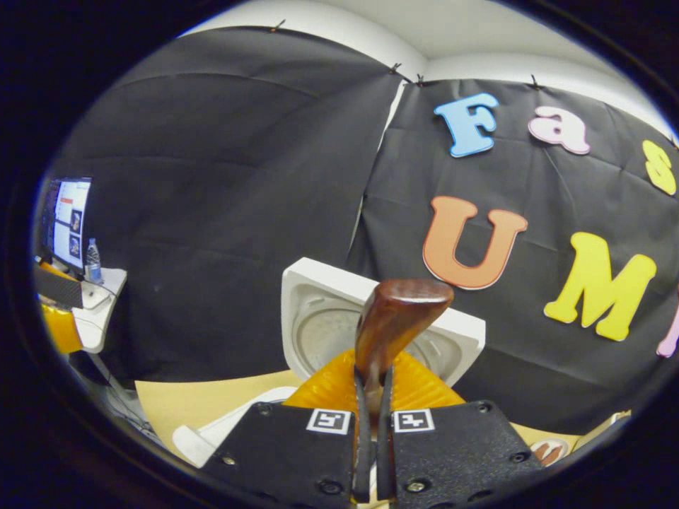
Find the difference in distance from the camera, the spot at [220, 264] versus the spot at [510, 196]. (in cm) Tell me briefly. Just about 28.6 centimeters.
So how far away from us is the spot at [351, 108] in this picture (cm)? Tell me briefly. 80.6 centimeters from the camera.
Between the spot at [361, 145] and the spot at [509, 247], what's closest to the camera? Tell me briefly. The spot at [509, 247] is closest.
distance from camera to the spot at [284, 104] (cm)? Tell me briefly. 78.5 centimeters, roughly.
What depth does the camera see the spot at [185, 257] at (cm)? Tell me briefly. Looks like 73.8 centimeters.
